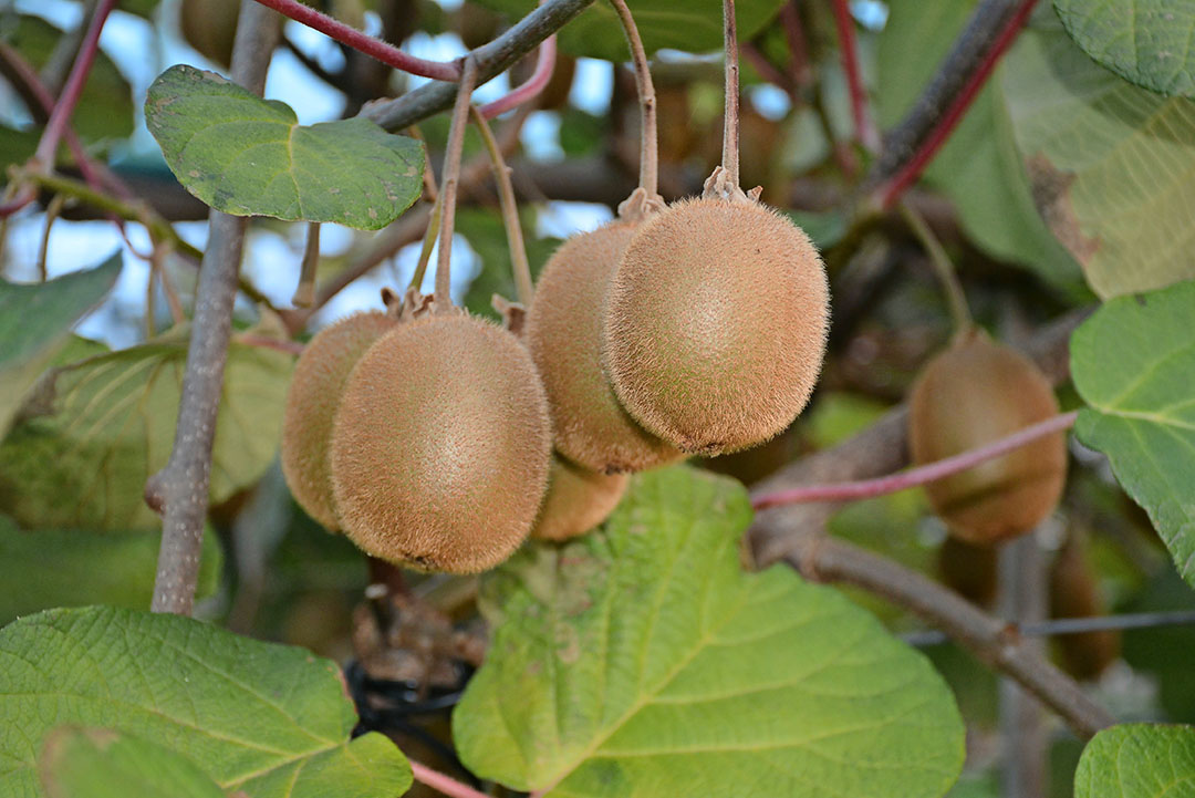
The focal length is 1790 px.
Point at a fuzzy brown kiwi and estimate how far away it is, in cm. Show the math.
Pixel: (442, 446)
Opposite edges: (427, 568), (458, 312)
Apparent size = sqrt((458 - 427)^2 + (568 - 312)^2) = 258 px
True size ≈ 5.9 cm
Depth = focal length * true size / apparent size = 1790 * 5.9 / 258 = 40.9 cm
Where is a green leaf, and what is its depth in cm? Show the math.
Pixel: (278, 155)
Opposite edges: (146, 115), (416, 196)
Apparent size = sqrt((416 - 146)^2 + (196 - 115)^2) = 282 px
True size ≈ 6.3 cm
Depth = focal length * true size / apparent size = 1790 * 6.3 / 282 = 40.0 cm
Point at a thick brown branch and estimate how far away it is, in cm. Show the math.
Pixel: (953, 622)
Opposite edges: (807, 539), (1115, 721)
Apparent size = sqrt((1115 - 807)^2 + (721 - 539)^2) = 358 px
True size ≈ 11.5 cm
Depth = focal length * true size / apparent size = 1790 * 11.5 / 358 = 57.5 cm
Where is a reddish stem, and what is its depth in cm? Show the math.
Pixel: (916, 473)
Opposite edges: (757, 509), (1072, 423)
Apparent size = sqrt((1072 - 757)^2 + (509 - 423)^2) = 327 px
True size ≈ 9.8 cm
Depth = focal length * true size / apparent size = 1790 * 9.8 / 327 = 53.6 cm
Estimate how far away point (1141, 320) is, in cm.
49.8
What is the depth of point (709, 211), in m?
0.397
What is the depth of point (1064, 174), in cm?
54.0
